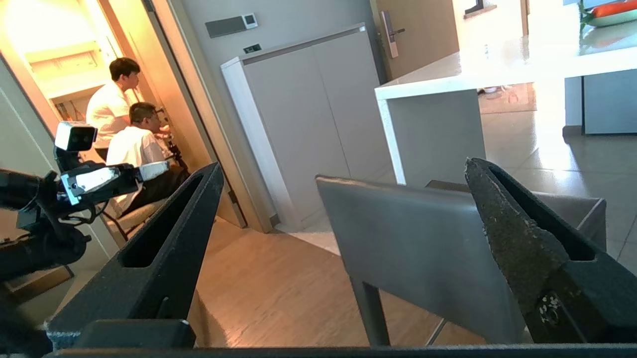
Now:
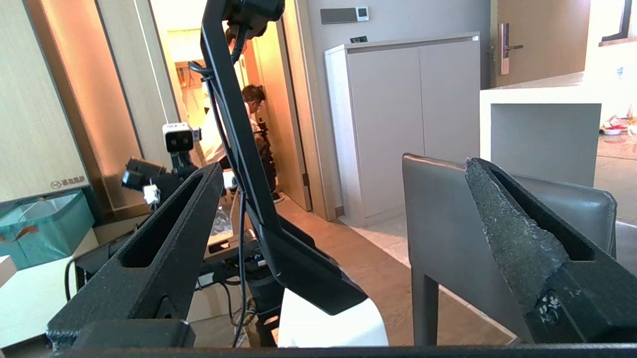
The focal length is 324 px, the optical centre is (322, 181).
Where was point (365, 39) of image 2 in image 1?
[258, 47]
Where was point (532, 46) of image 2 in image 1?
[412, 28]
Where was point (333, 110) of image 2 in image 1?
[243, 122]
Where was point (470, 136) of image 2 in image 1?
[378, 121]
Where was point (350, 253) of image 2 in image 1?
[294, 260]
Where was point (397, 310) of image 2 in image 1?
[350, 306]
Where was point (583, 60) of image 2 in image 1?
[456, 36]
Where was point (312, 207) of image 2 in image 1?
[246, 222]
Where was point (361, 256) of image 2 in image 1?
[305, 261]
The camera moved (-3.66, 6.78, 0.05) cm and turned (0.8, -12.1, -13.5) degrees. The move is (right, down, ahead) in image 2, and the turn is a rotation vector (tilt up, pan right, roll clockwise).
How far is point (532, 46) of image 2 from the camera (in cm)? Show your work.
In image 1: (412, 28)
Lens distortion: small
Corrected for the turn = (412, 28) rotated by (-0.8, 12.1, 13.5) degrees = (528, 55)
Parallax in y = 55 - 46 = 9 px, too small to triangulate
Estimated depth ≈ 247.9 cm
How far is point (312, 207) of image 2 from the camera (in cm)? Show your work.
In image 1: (246, 222)
Lens distortion: small
Corrected for the turn = (246, 222) rotated by (-0.8, 12.1, 13.5) degrees = (307, 215)
Parallax in y = 215 - 207 = 8 px, too small to triangulate
Estimated depth ≈ 252.7 cm
